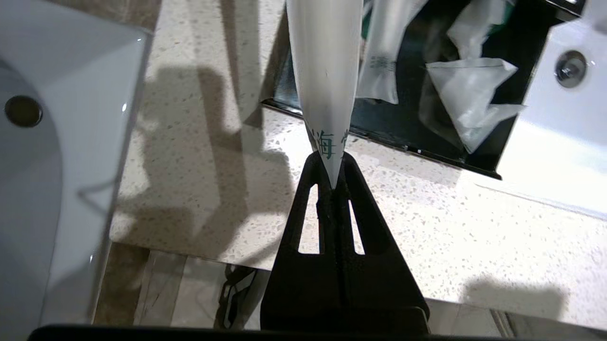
How far into the scene is the spot at (21,294), counting from the camera?
(A) 69 cm
(B) 23 cm
(C) 33 cm
(D) 48 cm
D
Is it the spot at (228,313) or the spot at (204,128) that's closer to the camera?
(A) the spot at (204,128)
(B) the spot at (228,313)
A
Which lies at a shorter distance from the camera: the spot at (36,312) or the spot at (388,31)?
(A) the spot at (388,31)
(B) the spot at (36,312)
A
The spot at (238,74) is how far from the camera?
(A) 14 cm
(B) 26 cm
B
Estimate the camera's range to the spot at (492,55).
(A) 14 cm
(B) 56 cm
(C) 113 cm
(D) 28 cm
D
Please determine how far apart the spot at (238,74) and the spot at (204,128) are.
(A) 10 cm
(B) 17 cm
(C) 5 cm
(D) 3 cm
C
